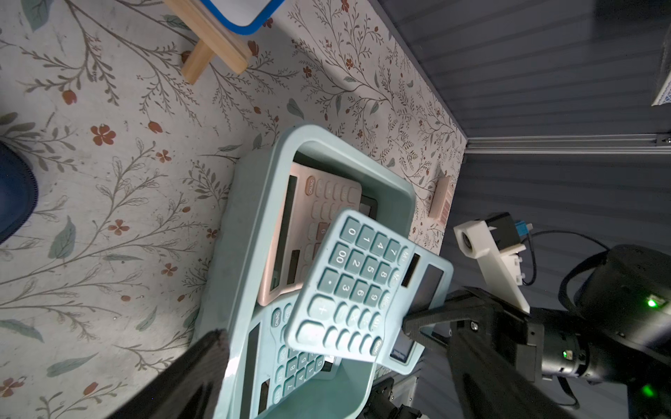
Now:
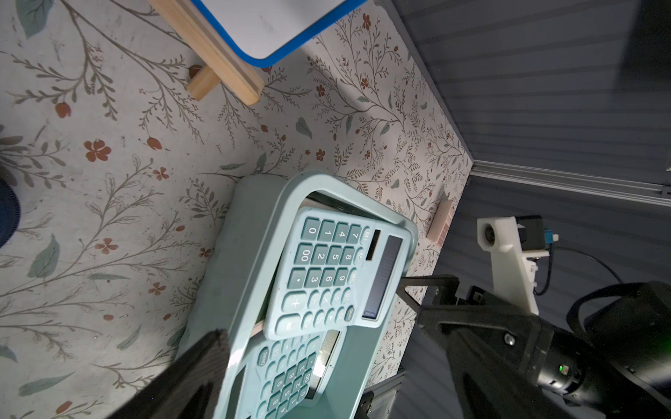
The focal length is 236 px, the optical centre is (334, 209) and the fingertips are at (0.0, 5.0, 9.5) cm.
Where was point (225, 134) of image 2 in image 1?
[220, 117]
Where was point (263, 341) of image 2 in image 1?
[274, 301]
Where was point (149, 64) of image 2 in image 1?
[144, 52]
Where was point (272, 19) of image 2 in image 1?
out of view
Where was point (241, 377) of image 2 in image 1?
[256, 336]
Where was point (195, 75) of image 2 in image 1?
[187, 59]
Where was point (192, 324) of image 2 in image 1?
[205, 306]
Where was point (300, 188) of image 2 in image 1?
[293, 136]
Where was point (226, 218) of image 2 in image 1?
[229, 199]
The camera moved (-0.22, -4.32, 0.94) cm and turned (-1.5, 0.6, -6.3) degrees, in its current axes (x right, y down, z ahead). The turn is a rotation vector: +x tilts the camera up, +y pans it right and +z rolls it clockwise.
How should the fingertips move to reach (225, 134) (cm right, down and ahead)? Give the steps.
Match in image 1: (220, 117)
Lens distortion: small
With the camera's turn undone = (220, 117) rotated by (1.5, -0.6, 6.3) degrees = (227, 97)
Shift in y = 97 - 134 = -37 px
Pixels from centre = 97 - 209 = -112 px
Depth = (focal length * move down - pixels from centre * move ahead) / shift = (236 * (-4.32) - (-112) * 0.94) / (-37) = (-1019.52 - (-105.28)) / (-37) = -914.24 / (-37) = 24.7 cm
Right of the camera ~ -11.5 cm
Down from the camera ~ -7.3 cm
Offset = (right, down, depth) - fingertips = (-11.5, -7.3, 24.7) - (0.0, 5.0, 9.5) = (-11.5, -12.3, 15.2) cm
If I closed now, would that point be between the fingertips? no
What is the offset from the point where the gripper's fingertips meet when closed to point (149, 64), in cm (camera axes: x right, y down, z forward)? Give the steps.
Match in image 1: (144, 52)
Lens distortion: small
With the camera's turn undone = (144, 52) rotated by (1.5, -0.6, 6.3) degrees = (155, 21)
Shift in y = 21 - 64 = -43 px
Pixels from centre = 21 - 209 = -188 px
Depth = (focal length * move down - pixels from centre * move ahead) / shift = (236 * (-4.32) - (-188) * 0.94) / (-43) = (-1019.52 - (-176.72)) / (-43) = -842.8 / (-43) = 19.6 cm
Right of the camera ~ -15.5 cm
Down from the camera ~ -11.3 cm
Offset = (right, down, depth) - fingertips = (-15.5, -11.3, 19.6) - (0.0, 5.0, 9.5) = (-15.5, -16.3, 10.1) cm
If I closed now, would that point be between the fingertips? no
